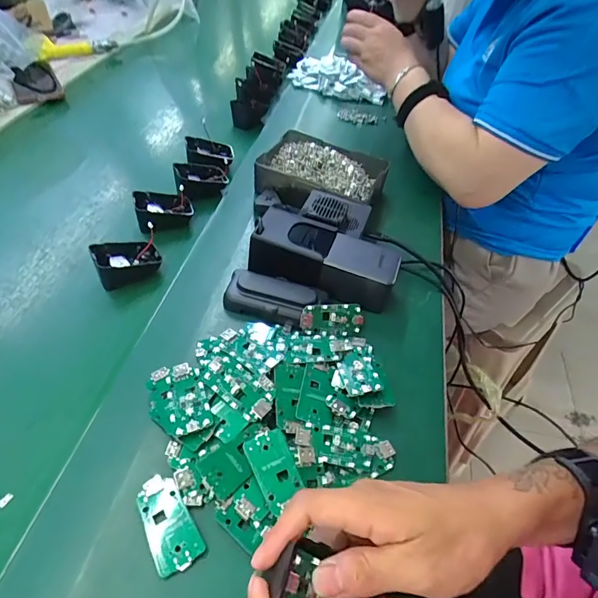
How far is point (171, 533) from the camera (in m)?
0.298
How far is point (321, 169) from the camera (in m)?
0.559
